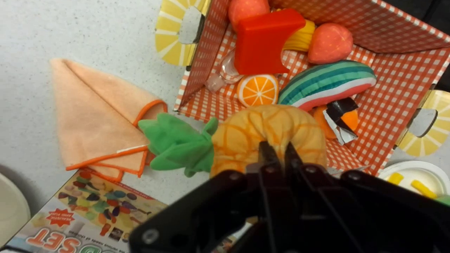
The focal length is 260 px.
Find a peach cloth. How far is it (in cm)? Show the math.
Location: (95, 115)
Edges: (83, 166), (112, 75)
Size in pixels = √((112 - 83)² + (166 - 75)²) = 96 px
True size ≈ 13.0 cm
Depth = focal length × true size / size in pixels = 260 × 13.0 / 96 = 35.2 cm
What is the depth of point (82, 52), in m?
0.338
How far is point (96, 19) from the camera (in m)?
0.328
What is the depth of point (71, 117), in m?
0.340
